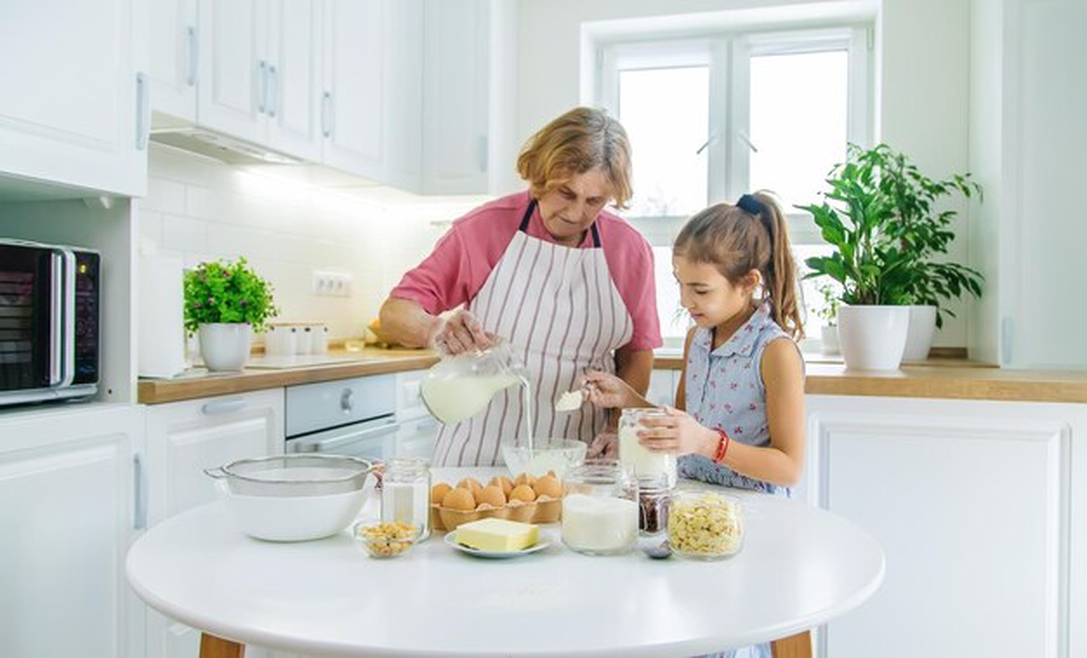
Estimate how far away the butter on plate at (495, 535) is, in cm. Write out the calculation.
Edges: (451, 533), (539, 537)
True size ≈ 10.6 cm
Size in pixels = √((539 - 451)² + (537 - 533)²) = 88 px
Focal length ≈ 880 px
Depth = focal length · true size / size in pixels = 880 · 10.6 / 88 = 106.0 cm
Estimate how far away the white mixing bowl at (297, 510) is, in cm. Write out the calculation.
Edges: (224, 500), (369, 495)
True size ≈ 18.3 cm
Size in pixels = √((369 - 224)² + (500 - 495)²) = 145 px
Depth = focal length · true size / size in pixels = 880 · 18.3 / 145 = 111.1 cm
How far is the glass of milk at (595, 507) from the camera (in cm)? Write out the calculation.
Edges: (600, 460), (600, 555)
True size ≈ 11.9 cm
Size in pixels = 555 - 460 = 95 px
Depth = focal length · true size / size in pixels = 880 · 11.9 / 95 = 110.2 cm
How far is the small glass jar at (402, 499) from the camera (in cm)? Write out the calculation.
Edges: (418, 459), (417, 541)
True size ≈ 10.6 cm
Size in pixels = √((418 - 417)² + (541 - 459)²) = 82 px
Depth = focal length · true size / size in pixels = 880 · 10.6 / 82 = 113.8 cm
